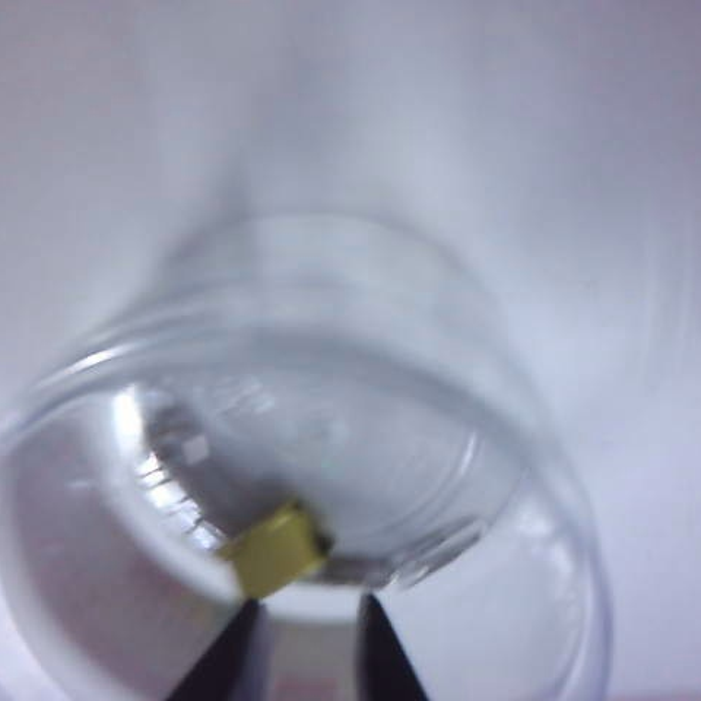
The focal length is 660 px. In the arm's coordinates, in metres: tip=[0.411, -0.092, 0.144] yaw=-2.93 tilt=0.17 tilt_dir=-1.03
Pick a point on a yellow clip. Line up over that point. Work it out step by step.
Yellow clip: pixel (282, 548)
Where the gripper would land: (357, 424)
Error right in the image ≈ -0.017 m
Error up in the image ≈ -0.032 m
Image right, in the arm's axes = (cos(yaw), sin(yaw)) = (cos(-2.93), sin(-2.93)) = (-0.978, -0.210)
Image up, in the arm's axes = (-sin(yaw), cos(yaw)) = (0.210, -0.978)
Move = error right × image right + error up × image up = -0.017 × (-0.978, -0.210) + (-0.032) × (0.210, -0.978) = (0.010, 0.035) m
Target = tip + move = (0.411, -0.092) + (0.010, 0.035) = (0.421, -0.057) m
Length of the move = √(0.010² + 0.035²) = 0.036 m
Lined up before the move (within 0.02 m)? 0.036 ≥ 0.02, so no
